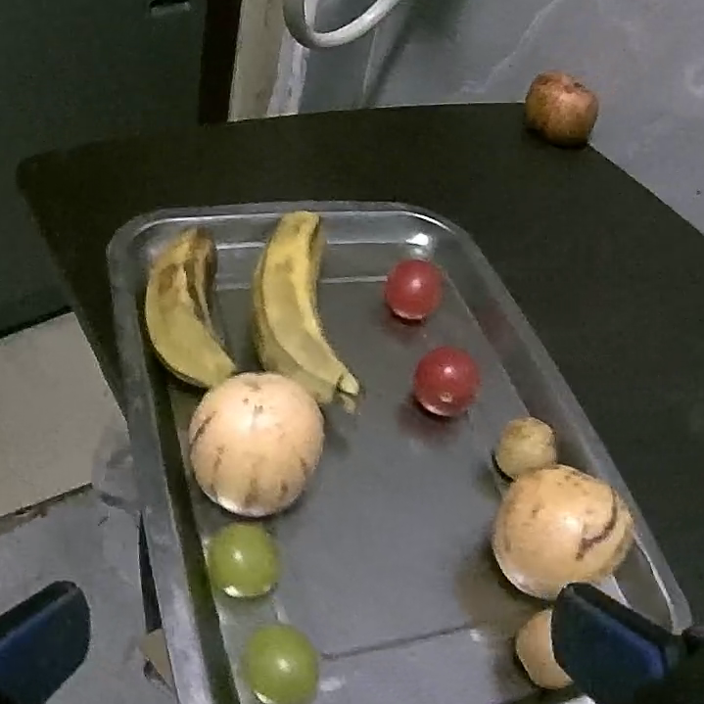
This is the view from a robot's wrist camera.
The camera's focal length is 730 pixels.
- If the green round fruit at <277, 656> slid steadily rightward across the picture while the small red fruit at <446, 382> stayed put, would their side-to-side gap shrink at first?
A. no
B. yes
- B.
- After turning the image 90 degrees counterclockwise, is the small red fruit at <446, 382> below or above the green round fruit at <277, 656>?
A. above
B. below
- A.
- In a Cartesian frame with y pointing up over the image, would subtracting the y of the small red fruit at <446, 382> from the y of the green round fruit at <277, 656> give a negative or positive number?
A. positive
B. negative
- B.
